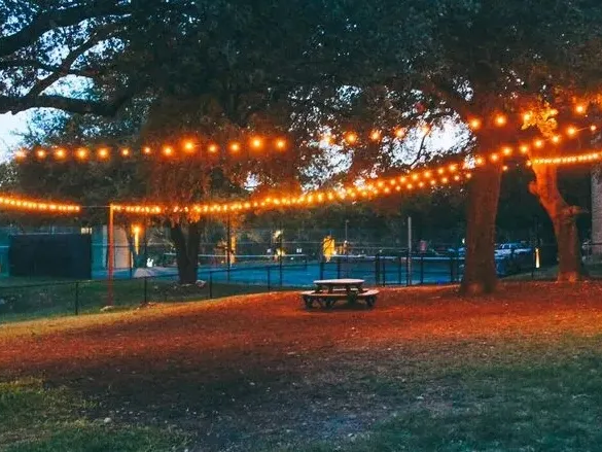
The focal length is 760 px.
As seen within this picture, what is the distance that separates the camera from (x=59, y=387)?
8.54 metres

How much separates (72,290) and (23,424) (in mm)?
23491

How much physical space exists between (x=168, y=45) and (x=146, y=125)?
6043 millimetres

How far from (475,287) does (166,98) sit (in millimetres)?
10579

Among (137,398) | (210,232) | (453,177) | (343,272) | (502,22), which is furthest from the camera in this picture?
(210,232)

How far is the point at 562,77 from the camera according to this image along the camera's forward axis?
555 inches

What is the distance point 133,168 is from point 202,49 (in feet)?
61.6

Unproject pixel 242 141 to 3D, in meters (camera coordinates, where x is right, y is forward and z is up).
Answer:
(-1.46, 18.77, 2.09)

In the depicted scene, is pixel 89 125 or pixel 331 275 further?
pixel 331 275

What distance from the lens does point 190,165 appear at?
2124 centimetres

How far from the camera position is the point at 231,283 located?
104 ft

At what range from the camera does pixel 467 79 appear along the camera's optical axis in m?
17.6

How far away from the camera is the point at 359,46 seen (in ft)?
31.4

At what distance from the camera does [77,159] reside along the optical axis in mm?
27165

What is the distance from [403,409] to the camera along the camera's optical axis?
6.97 m

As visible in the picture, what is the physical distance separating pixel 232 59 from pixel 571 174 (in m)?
35.5

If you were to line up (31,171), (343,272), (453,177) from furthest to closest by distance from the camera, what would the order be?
(343,272)
(31,171)
(453,177)

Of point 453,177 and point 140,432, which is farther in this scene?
point 453,177

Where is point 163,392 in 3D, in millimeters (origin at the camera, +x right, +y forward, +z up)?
(-1500, 8207, -1813)

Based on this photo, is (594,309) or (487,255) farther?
(487,255)

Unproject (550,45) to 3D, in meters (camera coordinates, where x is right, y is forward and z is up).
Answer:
(4.14, 12.82, 3.00)

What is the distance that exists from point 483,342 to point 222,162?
1154 centimetres

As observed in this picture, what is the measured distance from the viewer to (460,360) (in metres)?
9.20
